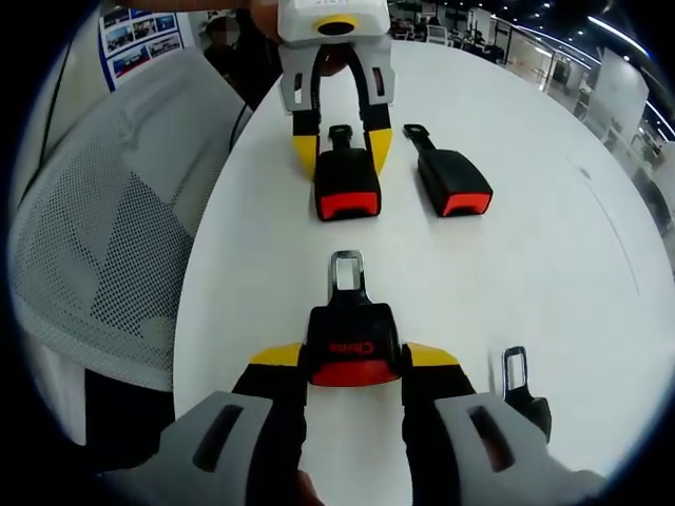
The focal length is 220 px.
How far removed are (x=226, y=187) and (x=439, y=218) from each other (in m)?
0.23

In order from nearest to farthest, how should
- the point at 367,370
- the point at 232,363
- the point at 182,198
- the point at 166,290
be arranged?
the point at 367,370, the point at 232,363, the point at 166,290, the point at 182,198

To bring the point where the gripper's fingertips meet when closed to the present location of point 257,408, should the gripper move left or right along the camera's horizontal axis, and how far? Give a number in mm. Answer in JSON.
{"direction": "left", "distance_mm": 31}

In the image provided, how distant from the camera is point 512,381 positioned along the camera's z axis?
10.8 centimetres

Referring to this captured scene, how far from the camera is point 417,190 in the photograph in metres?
0.20

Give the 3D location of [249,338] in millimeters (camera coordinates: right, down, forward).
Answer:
(-66, 59, 138)

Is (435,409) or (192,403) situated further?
(192,403)

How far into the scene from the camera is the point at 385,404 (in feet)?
0.37

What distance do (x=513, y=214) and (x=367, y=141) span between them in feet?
0.56

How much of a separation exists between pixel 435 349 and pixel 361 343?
1.53 inches

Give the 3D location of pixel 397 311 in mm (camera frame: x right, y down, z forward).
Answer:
(36, 39, 145)

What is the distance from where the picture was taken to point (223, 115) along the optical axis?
0.895 ft

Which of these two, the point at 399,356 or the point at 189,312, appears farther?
the point at 189,312

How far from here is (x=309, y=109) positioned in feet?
0.50

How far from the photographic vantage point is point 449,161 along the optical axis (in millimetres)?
176

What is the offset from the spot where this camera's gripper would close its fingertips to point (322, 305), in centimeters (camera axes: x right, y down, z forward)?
(-1.9, -2.7, 2.5)

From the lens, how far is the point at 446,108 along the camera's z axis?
30.1 centimetres

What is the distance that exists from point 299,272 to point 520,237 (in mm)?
211

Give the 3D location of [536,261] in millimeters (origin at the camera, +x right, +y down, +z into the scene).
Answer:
(186, 8, 158)

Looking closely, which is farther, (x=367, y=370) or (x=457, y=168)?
(x=457, y=168)

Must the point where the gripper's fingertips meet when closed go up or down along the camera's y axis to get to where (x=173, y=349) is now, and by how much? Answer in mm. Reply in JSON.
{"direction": "down", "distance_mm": 23}

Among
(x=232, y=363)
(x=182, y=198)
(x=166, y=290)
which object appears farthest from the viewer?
(x=182, y=198)

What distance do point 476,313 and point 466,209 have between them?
0.286ft

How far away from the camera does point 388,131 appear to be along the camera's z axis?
0.17 m

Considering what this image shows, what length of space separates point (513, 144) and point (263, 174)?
0.38 m

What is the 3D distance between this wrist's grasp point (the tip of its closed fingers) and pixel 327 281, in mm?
56

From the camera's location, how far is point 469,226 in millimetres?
181
